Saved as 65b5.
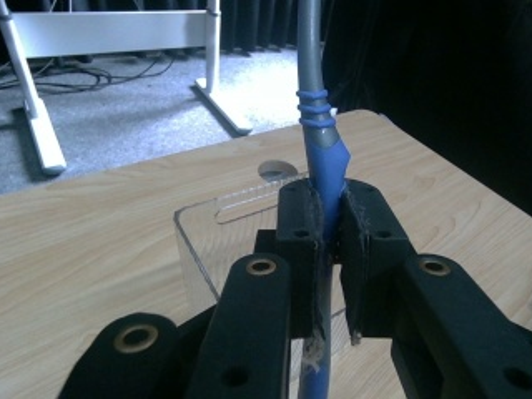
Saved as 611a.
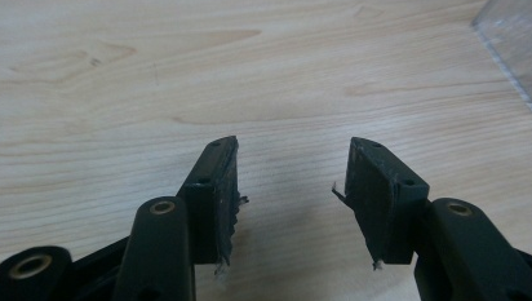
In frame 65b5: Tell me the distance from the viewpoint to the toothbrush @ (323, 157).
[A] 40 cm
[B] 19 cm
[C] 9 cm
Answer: [C]
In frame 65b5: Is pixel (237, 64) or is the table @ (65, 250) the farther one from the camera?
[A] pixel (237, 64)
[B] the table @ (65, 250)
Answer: [A]
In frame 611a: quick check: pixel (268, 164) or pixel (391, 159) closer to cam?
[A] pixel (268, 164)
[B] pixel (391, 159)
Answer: [B]
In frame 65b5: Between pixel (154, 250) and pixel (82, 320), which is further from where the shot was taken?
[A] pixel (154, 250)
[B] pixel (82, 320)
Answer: [A]
